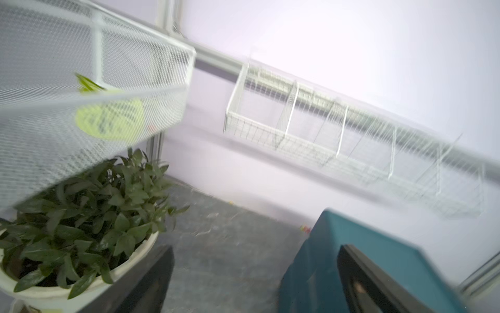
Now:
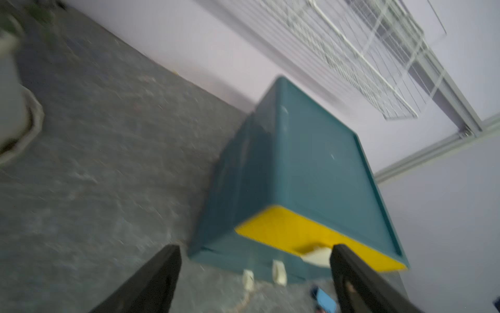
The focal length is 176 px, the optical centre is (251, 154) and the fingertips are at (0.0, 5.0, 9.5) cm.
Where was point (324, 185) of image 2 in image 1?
out of view
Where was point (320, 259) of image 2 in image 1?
out of view
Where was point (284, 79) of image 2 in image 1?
[330, 212]
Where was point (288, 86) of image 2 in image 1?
[337, 219]
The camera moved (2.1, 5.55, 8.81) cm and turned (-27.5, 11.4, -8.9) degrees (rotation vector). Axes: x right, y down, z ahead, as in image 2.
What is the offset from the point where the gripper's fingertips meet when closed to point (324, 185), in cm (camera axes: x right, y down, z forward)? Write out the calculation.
In image 1: out of view, so can't triangulate
Depth by eye ≈ 17.5 cm
Right of the camera ≈ 7.2 cm
Down from the camera ≈ 2.9 cm
From the fingertips = (right, down, depth) - fingertips = (7.2, 2.9, 17.5) - (0.0, 5.0, 9.5) = (7.2, -2.1, 8.0) cm
Would the fingertips close on that exact spot? no
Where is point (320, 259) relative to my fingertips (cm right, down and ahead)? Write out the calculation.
In image 1: out of view, so can't triangulate
Depth by eye ≈ 17.7 cm
Right of the camera ≈ 6.9 cm
Down from the camera ≈ 9.9 cm
From the fingertips = (right, down, depth) - fingertips = (6.9, 9.9, 17.7) - (0.0, 5.0, 9.5) = (6.9, 4.9, 8.2) cm
Would the fingertips close on that exact spot? no
